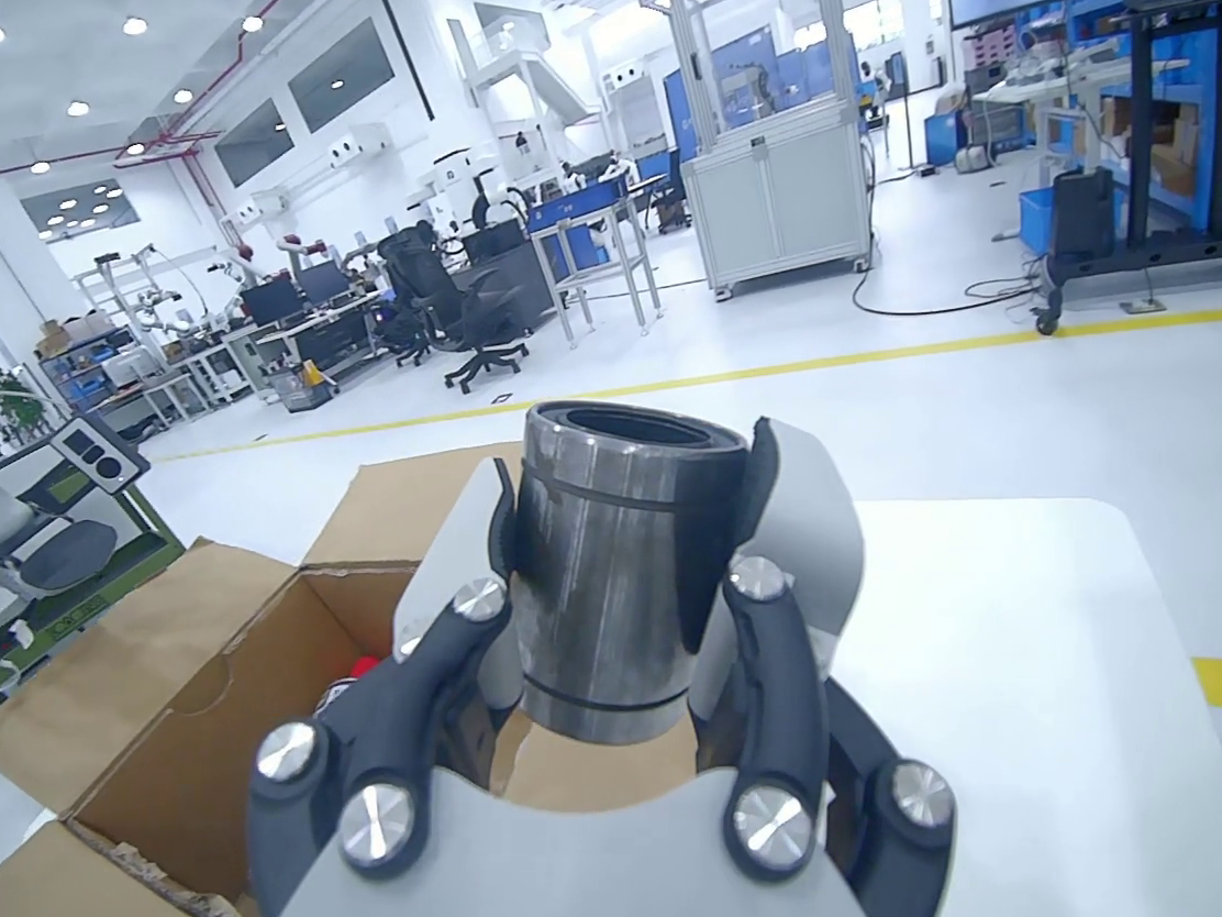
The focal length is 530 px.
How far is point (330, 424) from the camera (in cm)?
424.9
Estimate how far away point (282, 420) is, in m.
4.90
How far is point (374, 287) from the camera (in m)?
5.20
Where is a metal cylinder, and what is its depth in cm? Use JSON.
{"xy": [629, 498], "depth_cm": 9.5}
